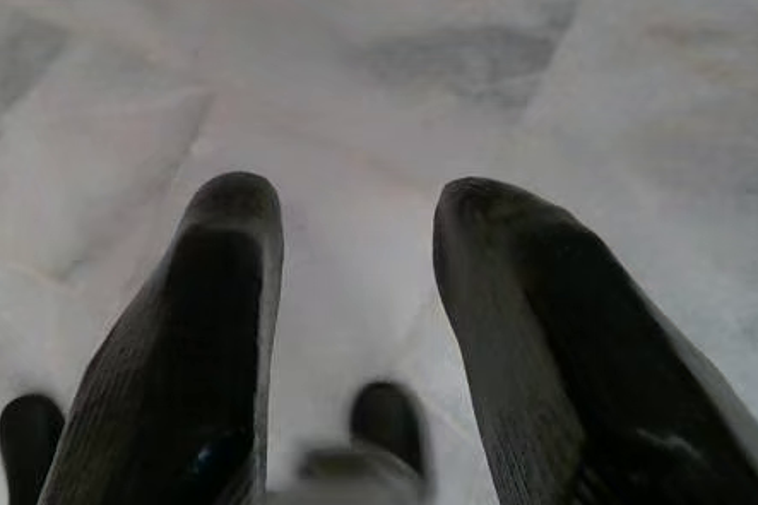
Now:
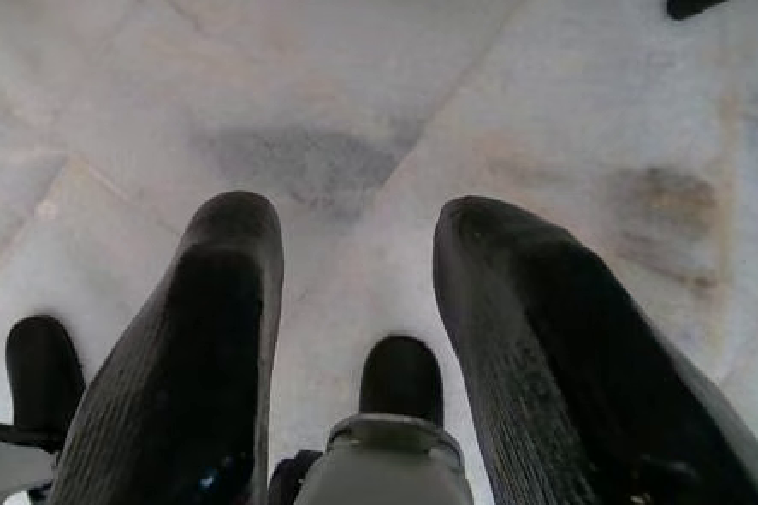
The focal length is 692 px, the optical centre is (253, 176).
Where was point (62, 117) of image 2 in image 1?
[201, 55]
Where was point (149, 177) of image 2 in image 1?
[304, 98]
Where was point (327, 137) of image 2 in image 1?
[480, 32]
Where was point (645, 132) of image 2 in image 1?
out of view
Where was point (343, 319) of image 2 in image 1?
hidden
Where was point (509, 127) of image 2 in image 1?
out of view
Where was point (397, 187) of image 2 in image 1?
[561, 68]
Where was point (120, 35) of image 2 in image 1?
out of view
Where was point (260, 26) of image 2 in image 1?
out of view
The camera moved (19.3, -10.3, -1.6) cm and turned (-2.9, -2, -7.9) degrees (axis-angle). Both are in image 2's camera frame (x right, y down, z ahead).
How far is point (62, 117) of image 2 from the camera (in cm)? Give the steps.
Match in image 1: (201, 55)
Lens distortion: small
Corrected for the turn = (201, 55) rotated by (2.9, 2, 7.9) degrees = (244, 14)
Disparity in x = 244 − 62 = 182 px
Pixels from centre = 244 − 253 = -9 px
Depth = (focal length × move right − pixels from centre × move ahead) / disparity = (692 × 19.3 − (-9) × (-1.6)) / 182 = (13355.6 − 14.4) / 182 = 13341.2 / 182 = 73.3 cm
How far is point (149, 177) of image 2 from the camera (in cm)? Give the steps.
Match in image 1: (304, 98)
Lens distortion: small
Corrected for the turn = (304, 98) rotated by (2.9, 2, 7.9) degrees = (342, 72)
Disparity in x = 342 − 149 = 193 px
Pixels from centre = 342 − 253 = 89 px
Depth = (focal length × move right − pixels from centre × move ahead) / disparity = (692 × 19.3 − 89 × (-1.6)) / 193 = (13355.6 − (-142.4)) / 193 = 13498 / 193 = 69.9 cm
